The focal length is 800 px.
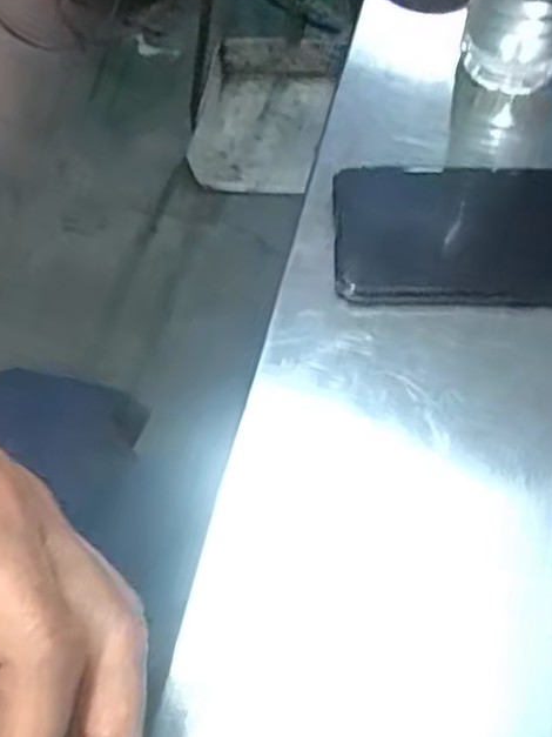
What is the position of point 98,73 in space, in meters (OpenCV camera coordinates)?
(-0.361, -0.606, 1.696)

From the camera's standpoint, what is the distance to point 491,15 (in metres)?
0.432

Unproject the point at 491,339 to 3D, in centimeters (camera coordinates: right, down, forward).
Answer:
(10.7, -1.5, 38.6)

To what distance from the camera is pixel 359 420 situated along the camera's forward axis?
1.235 feet

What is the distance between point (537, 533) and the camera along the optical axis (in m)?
0.344

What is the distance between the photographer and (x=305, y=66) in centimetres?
158.7

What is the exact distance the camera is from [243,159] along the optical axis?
151.9cm

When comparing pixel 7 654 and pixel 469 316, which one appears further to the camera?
pixel 469 316

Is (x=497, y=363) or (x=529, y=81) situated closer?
(x=497, y=363)

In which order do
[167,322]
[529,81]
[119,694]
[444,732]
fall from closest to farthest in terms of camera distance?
[119,694] → [444,732] → [529,81] → [167,322]

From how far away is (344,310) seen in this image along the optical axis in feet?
1.308

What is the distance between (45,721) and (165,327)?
133.0cm

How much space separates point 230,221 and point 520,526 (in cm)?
116.7

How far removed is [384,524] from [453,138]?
247 mm

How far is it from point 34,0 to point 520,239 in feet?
5.311

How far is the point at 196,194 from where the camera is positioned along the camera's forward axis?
1.450m

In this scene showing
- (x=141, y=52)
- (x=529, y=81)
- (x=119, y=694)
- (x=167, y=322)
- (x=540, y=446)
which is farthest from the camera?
(x=141, y=52)

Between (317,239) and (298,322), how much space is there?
5.2 centimetres

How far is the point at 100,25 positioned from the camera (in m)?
1.681

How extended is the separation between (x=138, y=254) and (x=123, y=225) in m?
0.056

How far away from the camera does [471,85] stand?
478 millimetres

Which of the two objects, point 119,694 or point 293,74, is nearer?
point 119,694

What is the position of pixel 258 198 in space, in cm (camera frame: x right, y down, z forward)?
(-2.8, -30.8, 146.1)
